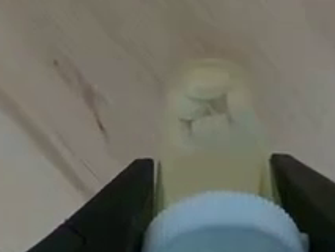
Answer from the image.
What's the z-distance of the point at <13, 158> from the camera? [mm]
199 mm
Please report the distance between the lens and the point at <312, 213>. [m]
0.080 m
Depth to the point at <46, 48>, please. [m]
0.181 m
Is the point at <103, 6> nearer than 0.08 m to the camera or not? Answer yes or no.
no
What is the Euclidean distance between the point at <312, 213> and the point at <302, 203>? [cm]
0.4 cm
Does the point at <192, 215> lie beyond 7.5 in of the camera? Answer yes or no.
no
